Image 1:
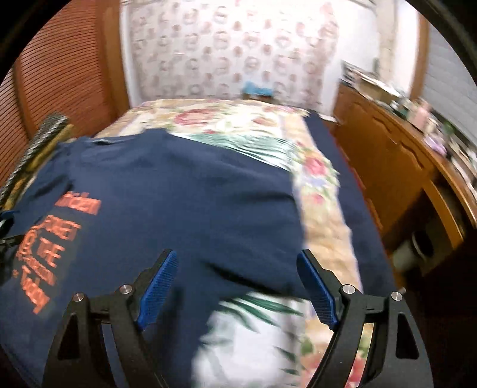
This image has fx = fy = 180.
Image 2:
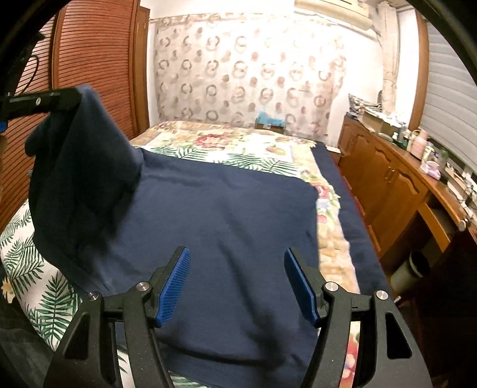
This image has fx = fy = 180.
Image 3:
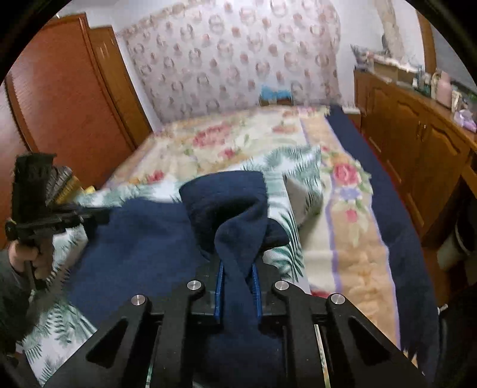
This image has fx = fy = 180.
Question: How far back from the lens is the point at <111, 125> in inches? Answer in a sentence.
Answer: It's 39.4in away.

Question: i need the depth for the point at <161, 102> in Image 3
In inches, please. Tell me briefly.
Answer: 73.9in from the camera.

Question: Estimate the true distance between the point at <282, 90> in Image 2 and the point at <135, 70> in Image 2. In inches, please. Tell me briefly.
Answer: Roughly 60.4in.

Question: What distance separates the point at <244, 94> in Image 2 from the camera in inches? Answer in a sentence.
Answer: It's about 73.6in away.

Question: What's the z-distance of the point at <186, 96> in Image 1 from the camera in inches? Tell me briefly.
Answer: Approximately 69.2in.

